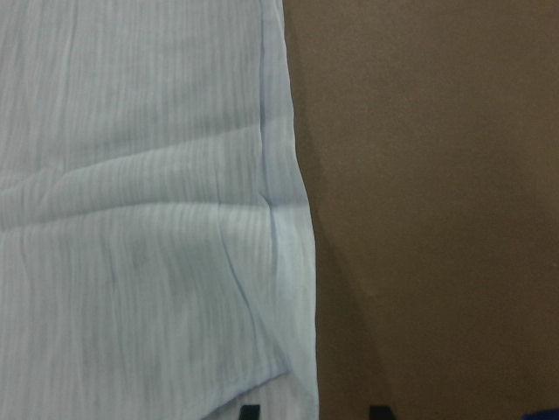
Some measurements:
Taking depth into account, what's the distance between the spot at pixel (120,298) and the spot at pixel (220,175) in centimeters? Use a full sentence.
Going straight from the spot at pixel (120,298) to the spot at pixel (220,175) covers 7.4 cm.
How far is the spot at pixel (102,292) from me, looking through this camera in centimeters? Use a full sentence.
The depth of the spot at pixel (102,292) is 18.9 cm.
Camera distance of the spot at pixel (340,135) in centimeters? Use a full sentence.
The distance between the lens and the spot at pixel (340,135) is 19.8 cm.
Estimate the distance between the camera and the spot at pixel (398,127). Measure in centimeters. Use a full sentence.
The camera is separated from the spot at pixel (398,127) by 19.5 cm.
Give the depth of the spot at pixel (220,175) relative to the camera. Measure in centimeters. Use a full sentence.
From the lens, the spot at pixel (220,175) is about 19.9 cm away.
